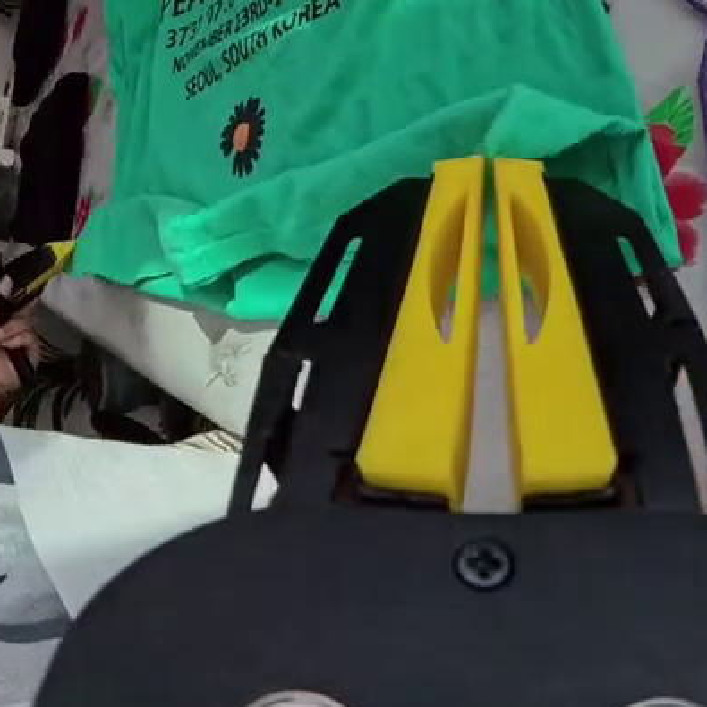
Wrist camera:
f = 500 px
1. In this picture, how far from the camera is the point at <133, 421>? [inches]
Roughly 56 inches
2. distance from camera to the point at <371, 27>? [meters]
Roughly 0.27 meters
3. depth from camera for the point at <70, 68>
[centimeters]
Roughly 77 centimeters
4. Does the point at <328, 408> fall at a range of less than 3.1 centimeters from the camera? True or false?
False
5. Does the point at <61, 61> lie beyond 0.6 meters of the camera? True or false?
True
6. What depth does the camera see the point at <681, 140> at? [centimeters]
Roughly 17 centimeters
